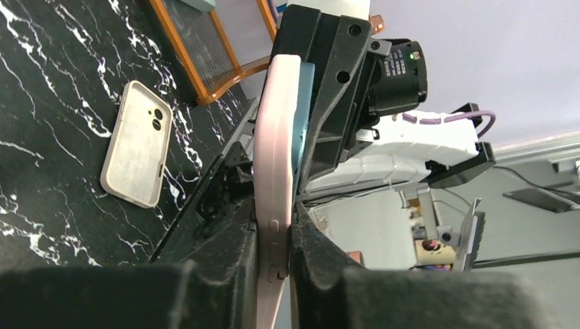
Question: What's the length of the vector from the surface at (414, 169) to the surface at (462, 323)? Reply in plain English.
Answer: Looks like 19.2 in.

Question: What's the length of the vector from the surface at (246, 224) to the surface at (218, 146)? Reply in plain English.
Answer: 19.0 in

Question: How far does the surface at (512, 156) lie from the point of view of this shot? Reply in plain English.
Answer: Depth: 29.0 in.

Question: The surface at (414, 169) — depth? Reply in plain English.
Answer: It's about 19.4 in away.

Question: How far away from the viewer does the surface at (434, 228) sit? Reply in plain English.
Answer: Its depth is about 37.0 in.

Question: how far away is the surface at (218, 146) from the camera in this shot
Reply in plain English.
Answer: It's about 22.8 in away.

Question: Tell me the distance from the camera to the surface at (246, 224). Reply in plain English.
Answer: That's 4.4 in.

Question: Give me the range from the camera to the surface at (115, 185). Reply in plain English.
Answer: The surface at (115, 185) sits about 13.9 in away.

